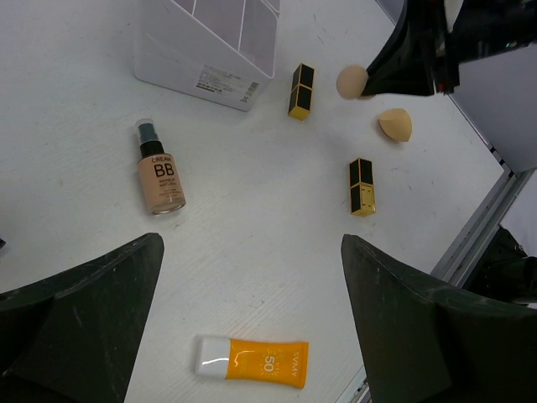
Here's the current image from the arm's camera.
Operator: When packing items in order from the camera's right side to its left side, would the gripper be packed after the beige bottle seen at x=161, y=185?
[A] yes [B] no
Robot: B
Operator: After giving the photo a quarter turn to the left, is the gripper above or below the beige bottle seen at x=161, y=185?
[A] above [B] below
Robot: A
